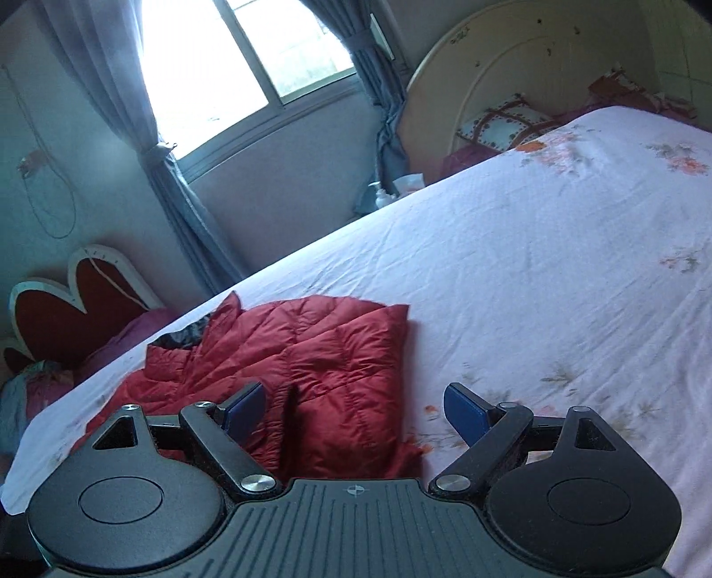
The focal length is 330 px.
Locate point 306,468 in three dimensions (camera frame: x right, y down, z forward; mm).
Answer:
(-35, 106, 202)

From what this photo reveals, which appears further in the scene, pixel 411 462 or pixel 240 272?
pixel 240 272

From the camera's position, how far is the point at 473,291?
29.9 centimetres

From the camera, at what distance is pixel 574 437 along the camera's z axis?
0.07 m

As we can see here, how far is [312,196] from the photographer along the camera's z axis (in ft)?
4.16

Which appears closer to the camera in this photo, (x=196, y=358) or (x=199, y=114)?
(x=196, y=358)

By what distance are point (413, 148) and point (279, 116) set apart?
527mm

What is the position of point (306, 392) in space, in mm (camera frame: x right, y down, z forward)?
(-41, 66, 257)

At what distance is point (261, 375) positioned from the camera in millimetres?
291

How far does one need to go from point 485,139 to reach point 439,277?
41.86 inches

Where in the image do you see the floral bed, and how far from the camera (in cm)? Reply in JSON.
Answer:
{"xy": [556, 267], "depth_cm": 27.3}

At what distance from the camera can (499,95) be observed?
1072 mm

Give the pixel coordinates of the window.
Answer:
(240, 67)

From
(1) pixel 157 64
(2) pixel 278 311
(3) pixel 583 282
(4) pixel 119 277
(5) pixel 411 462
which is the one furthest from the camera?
(4) pixel 119 277

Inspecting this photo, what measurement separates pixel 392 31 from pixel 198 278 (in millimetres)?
1239

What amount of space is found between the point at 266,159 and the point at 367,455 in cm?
122.2

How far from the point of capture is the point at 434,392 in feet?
0.79

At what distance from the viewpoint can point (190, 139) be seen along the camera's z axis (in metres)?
1.07

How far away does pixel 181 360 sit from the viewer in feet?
1.31
